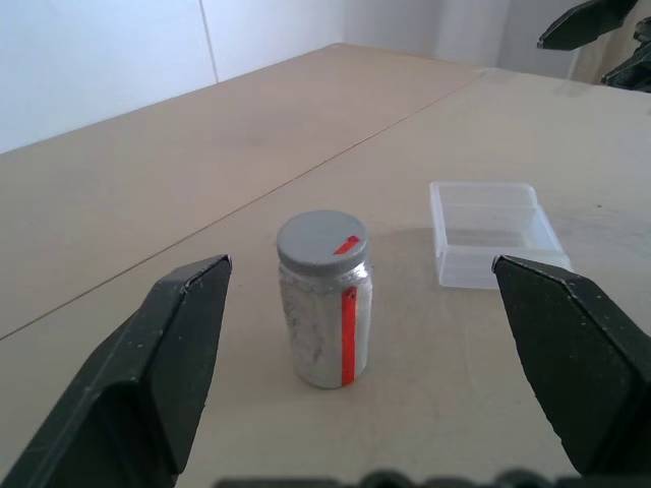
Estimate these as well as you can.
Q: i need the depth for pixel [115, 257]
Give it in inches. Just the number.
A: 14.8
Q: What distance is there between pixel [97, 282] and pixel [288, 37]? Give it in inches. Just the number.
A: 27.4
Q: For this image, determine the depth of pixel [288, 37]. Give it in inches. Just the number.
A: 33.2
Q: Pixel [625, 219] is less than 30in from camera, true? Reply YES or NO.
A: YES
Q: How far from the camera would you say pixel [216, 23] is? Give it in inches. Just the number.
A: 28.6
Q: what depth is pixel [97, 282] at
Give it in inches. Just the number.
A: 13.8
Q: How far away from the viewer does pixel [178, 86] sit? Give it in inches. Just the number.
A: 28.6
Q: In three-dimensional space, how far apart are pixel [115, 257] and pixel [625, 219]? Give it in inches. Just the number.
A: 18.9
